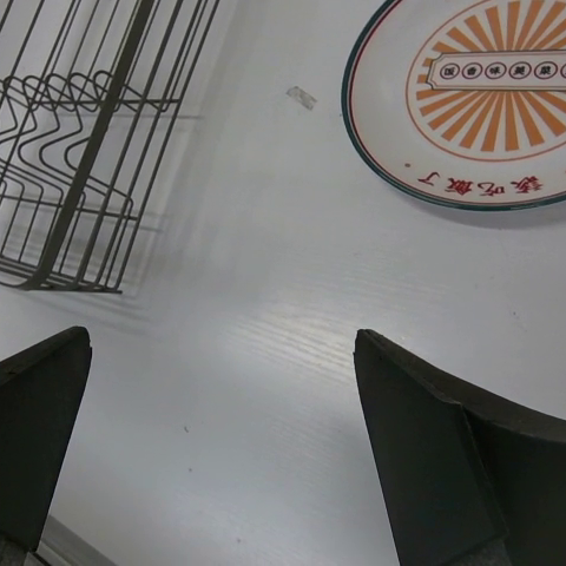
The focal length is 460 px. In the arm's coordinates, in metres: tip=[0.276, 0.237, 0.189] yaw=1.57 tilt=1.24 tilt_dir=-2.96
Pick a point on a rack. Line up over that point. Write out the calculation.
Rack: at (34, 201)
Spot straight below the gripper: (357, 387)
Gap right in the picture ≈ -0.317 m
Gap up in the picture ≈ 0.203 m
Picture right, in the arm's axes = (cos(yaw), sin(yaw)) = (cos(1.57), sin(1.57)) = (0.001, 1.000)
Picture up, in the arm's axes = (-sin(yaw), cos(yaw)) = (-1.000, 0.001)
Move = gap right × picture right + gap up × picture up = -0.317 × (0.001, 1.000) + 0.203 × (-1.000, 0.001) = (-0.203, -0.317) m
Goal = tip + move = (0.276, 0.237) + (-0.203, -0.317) = (0.073, -0.080) m
Distance to move = √((-0.203)² + (-0.317)²) = 0.376 m
Already lined up (within 0.02 m)? 0.376 ≥ 0.02, so no
